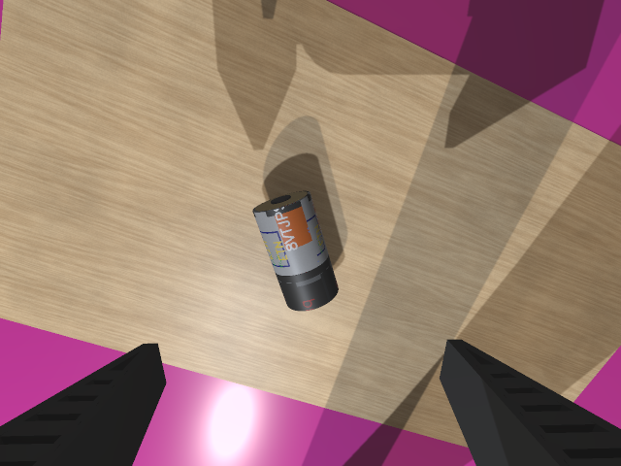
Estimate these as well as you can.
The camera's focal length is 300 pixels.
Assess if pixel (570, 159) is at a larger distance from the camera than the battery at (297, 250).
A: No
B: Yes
B
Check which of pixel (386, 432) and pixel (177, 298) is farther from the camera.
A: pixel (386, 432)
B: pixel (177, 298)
A
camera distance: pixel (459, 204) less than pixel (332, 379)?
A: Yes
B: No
A
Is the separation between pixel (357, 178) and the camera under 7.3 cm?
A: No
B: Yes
A
